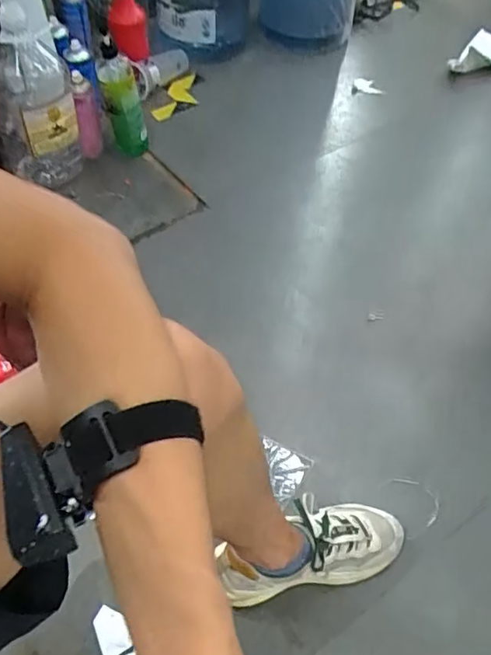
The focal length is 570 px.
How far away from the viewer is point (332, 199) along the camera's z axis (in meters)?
1.307

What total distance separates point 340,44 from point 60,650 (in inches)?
66.07

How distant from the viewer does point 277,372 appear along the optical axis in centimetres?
100.0

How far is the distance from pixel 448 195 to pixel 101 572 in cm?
101.4

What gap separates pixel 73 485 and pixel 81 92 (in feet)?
3.723

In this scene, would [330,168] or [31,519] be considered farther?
[330,168]

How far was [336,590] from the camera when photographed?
29.83 inches

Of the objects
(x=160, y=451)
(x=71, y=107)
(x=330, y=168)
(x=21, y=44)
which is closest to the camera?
(x=160, y=451)

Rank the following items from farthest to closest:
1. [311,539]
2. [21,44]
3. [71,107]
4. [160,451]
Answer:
[71,107] → [21,44] → [311,539] → [160,451]

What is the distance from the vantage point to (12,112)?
1187mm

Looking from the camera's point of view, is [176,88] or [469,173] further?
[176,88]

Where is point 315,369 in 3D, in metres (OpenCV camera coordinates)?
(0.123, 0.077, 1.016)

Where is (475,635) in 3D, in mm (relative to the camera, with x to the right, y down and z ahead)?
(309, 414, 741)

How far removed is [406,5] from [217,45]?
0.595 metres

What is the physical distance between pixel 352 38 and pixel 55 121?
0.947m

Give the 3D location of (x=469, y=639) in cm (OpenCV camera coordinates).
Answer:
(30.0, 41.9, 74.0)

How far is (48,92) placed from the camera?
1.155 metres

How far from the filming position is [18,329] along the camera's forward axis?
0.765 meters

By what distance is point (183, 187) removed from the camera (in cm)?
128.1

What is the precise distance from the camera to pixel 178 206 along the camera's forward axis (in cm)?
131.2

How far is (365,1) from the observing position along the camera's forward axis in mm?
1802

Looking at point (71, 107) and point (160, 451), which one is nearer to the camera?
point (160, 451)

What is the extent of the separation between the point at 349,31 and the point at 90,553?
5.044 ft
